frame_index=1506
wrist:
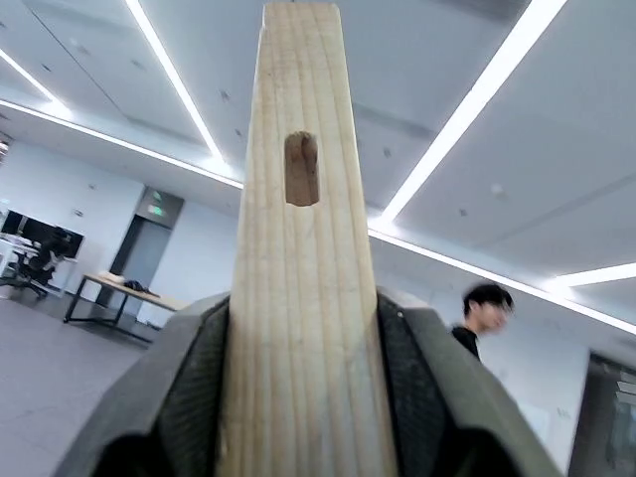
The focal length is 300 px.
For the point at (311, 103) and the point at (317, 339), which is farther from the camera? The point at (311, 103).
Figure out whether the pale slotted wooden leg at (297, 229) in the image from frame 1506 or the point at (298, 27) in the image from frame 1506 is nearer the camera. The pale slotted wooden leg at (297, 229) in the image from frame 1506.
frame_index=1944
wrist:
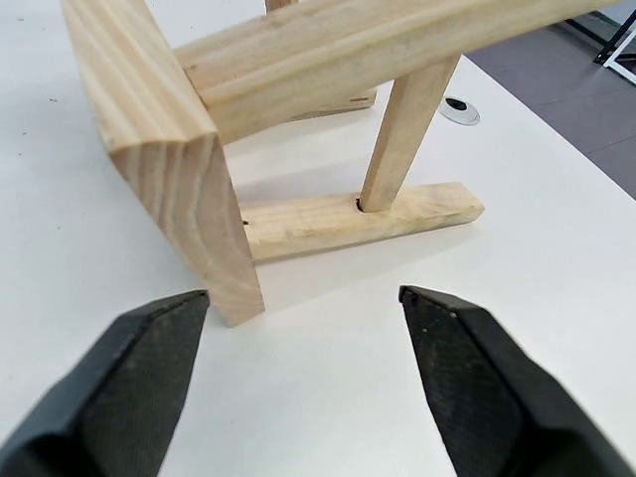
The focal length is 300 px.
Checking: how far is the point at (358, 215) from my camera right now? 21.8 centimetres.
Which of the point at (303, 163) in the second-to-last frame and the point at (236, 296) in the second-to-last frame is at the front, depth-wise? The point at (236, 296) in the second-to-last frame.
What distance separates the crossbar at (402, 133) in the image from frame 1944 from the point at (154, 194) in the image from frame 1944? 14.1 centimetres.
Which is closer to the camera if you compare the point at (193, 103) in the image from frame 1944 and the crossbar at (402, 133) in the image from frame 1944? The point at (193, 103) in the image from frame 1944.
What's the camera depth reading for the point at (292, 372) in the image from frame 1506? 7.8 centimetres.
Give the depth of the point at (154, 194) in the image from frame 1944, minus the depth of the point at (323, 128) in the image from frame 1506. -2.5 centimetres.
